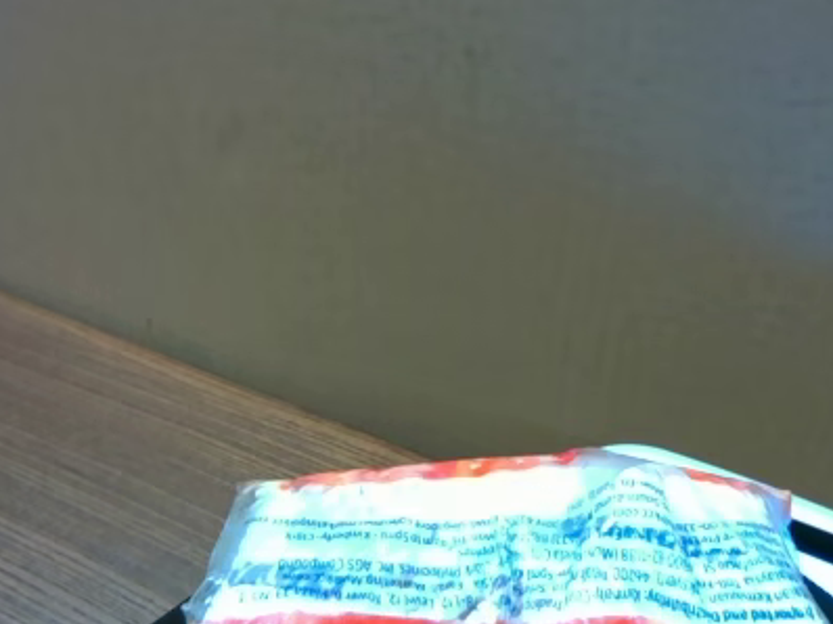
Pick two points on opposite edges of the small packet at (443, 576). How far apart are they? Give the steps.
Physical size ≈ 6.0 cm
Endpoints: (204, 576), (800, 576)
Size in the image = 800 - 204 = 596 px
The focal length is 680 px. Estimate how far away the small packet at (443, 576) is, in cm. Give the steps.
Distance = focal length × physical size / size in the image = 680 × 6.0 / 596 = 6.8 cm
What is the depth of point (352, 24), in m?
0.211
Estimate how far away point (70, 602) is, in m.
0.228
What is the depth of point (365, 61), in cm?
21.6
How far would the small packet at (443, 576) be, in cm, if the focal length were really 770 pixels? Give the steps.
Distance = focal length × physical size / size in the image = 770 × 6.0 / 596 = 7.8 cm
